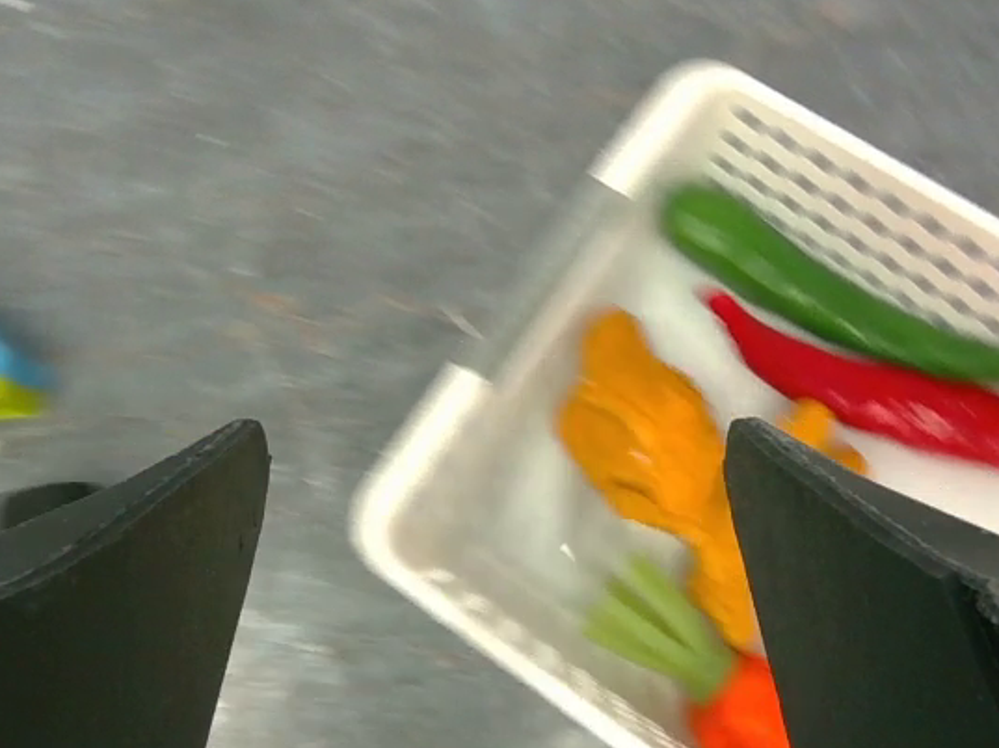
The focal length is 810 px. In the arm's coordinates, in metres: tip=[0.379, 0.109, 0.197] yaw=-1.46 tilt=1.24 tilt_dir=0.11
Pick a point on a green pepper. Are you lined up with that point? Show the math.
Green pepper: pixel (719, 229)
Going straight down, the gripper lands at: (505, 541)
Offset right in the image ≈ 0.086 m
Offset up in the image ≈ 0.117 m
Image right, in the arm's axes = (cos(yaw), sin(yaw)) = (cos(-1.46), sin(-1.46)) = (0.111, -0.994)
Image up, in the arm's axes = (-sin(yaw), cos(yaw)) = (0.994, 0.111)
Move = offset right * image right + offset up * image up = 0.086 * (0.111, -0.994) + 0.117 * (0.994, 0.111) = (0.126, -0.072) m
Target = tip + move = (0.379, 0.109) + (0.126, -0.072) = (0.505, 0.037) m
Distance to move = sqrt(0.126^2 + (-0.072)^2) = 0.145 m
Lined up (within 0.02 m)? 0.145 >= 0.02, so no
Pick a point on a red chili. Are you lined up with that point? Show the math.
Red chili: pixel (953, 419)
Going straight down, the gripper lands at: (505, 541)
Offset right in the image ≈ 0.172 m
Offset up in the image ≈ 0.041 m
Image right, in the arm's axes = (cos(yaw), sin(yaw)) = (cos(-1.46), sin(-1.46)) = (0.111, -0.994)
Image up, in the arm's axes = (-sin(yaw), cos(yaw)) = (0.994, 0.111)
Move = offset right * image right + offset up * image up = 0.172 * (0.111, -0.994) + 0.041 * (0.994, 0.111) = (0.060, -0.166) m
Target = tip + move = (0.379, 0.109) + (0.060, -0.166) = (0.439, -0.057) m
Distance to move = sqrt(0.060^2 + (-0.166)^2) = 0.177 m
Lined up (within 0.02 m)? 0.177 >= 0.02, so no
